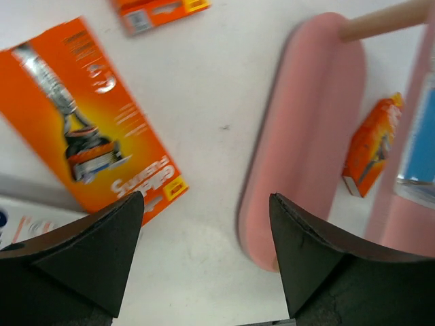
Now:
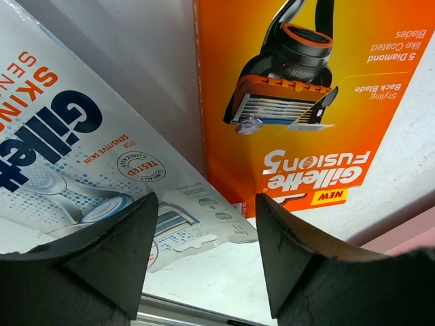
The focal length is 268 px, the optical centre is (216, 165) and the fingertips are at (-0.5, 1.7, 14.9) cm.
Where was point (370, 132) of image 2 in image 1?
[153, 147]
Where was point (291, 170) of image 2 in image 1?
[133, 187]
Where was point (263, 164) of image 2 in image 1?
[113, 192]
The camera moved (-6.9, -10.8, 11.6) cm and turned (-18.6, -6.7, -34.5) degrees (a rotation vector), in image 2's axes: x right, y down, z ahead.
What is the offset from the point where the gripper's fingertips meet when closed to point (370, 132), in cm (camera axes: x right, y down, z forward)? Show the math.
Match in image 1: (153, 147)
Lens distortion: small
With the camera's turn undone = (153, 147) rotated by (18.6, 6.7, 34.5) degrees = (229, 34)
Shift in x = 229 - 370 = -141 px
Pixels from centre = 229 - 216 = 13 px
Depth = (focal length * move right - pixels from centre * move ahead) / shift = (268 * (-6.9) - 13 * 11.6) / (-141) = (-1849.2 - 150.8) / (-141) = -2000 / (-141) = 14.2 cm
Right of the camera = (x - centre x) * depth / focal length = (370 - 216) * 14.2 / 268 = 8.2 cm
Down from the camera = (y - centre y) * depth / focal length = (132 - 165) * 14.2 / 268 = -1.7 cm
From the fingertips = (right, down, depth) - fingertips = (8.2, -1.7, 14.2) - (-0.5, 1.7, 14.9) = (8.7, -3.4, -0.7) cm
Between the fingers? no
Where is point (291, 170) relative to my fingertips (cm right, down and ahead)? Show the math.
Match in image 1: (133, 187)
Lens distortion: small
With the camera's turn undone = (133, 187) rotated by (18.6, 6.7, 34.5) degrees = (190, 61)
Shift in y = 61 - 170 = -109 px
Pixels from centre = 61 - 165 = -104 px
Depth = (focal length * move down - pixels from centre * move ahead) / shift = (268 * (-10.8) - (-104) * 11.6) / (-109) = (-2894.4 - (-1206.4)) / (-109) = -1688 / (-109) = 15.5 cm
Right of the camera = (x - centre x) * depth / focal length = (291 - 216) * 15.5 / 268 = 4.3 cm
Down from the camera = (y - centre y) * depth / focal length = (170 - 165) * 15.5 / 268 = 0.3 cm
From the fingertips = (right, down, depth) - fingertips = (4.3, 0.3, 15.5) - (-0.5, 1.7, 14.9) = (4.8, -1.4, 0.6) cm
Between the fingers? maybe
